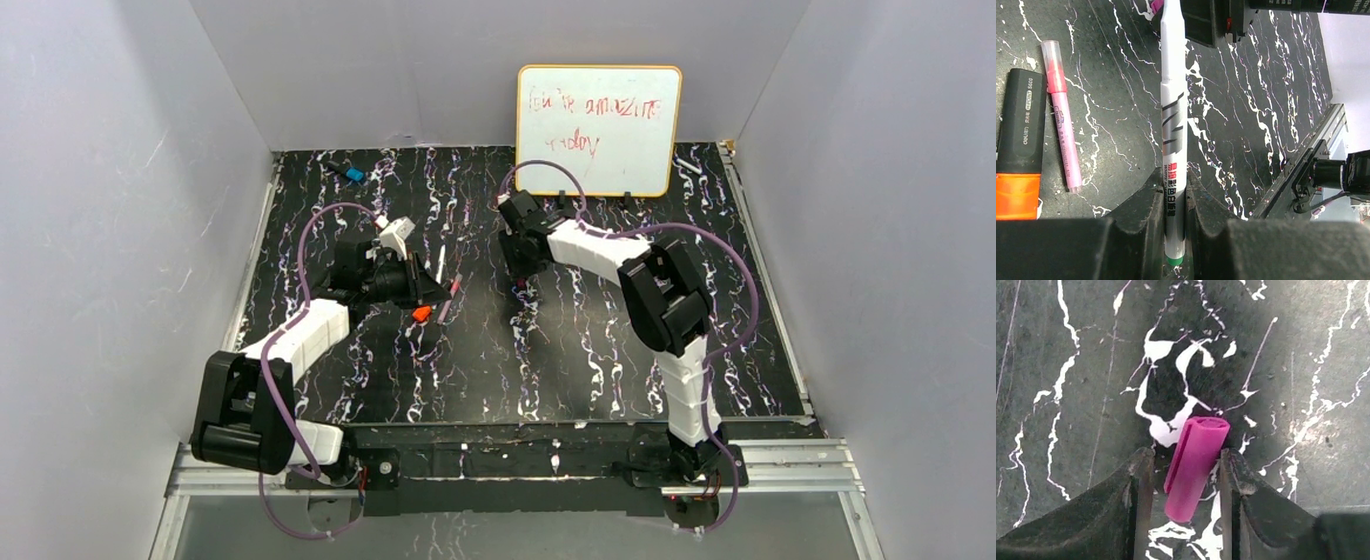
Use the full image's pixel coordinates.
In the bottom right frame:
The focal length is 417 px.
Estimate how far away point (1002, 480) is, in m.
0.163
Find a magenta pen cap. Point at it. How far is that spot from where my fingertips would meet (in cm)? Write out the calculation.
Where the fingertips would meet: pixel (1184, 456), depth ≈ 14.9 cm
Magenta pen cap: pixel (1194, 465), depth ≈ 14.5 cm
Ahead = object depth - fingertip depth = 14.5 - 14.9 = -0.4 cm
Right of the fingertips ≈ 0.3 cm
Down from the fingertips ≈ 0.3 cm
Distance = sqrt(ahead^2 + right^2 + down^2) = sqrt((-0.4)^2 + 0.3^2 + 0.3^2) = 0.6 cm
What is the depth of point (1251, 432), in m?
0.148
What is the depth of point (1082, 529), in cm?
7.5
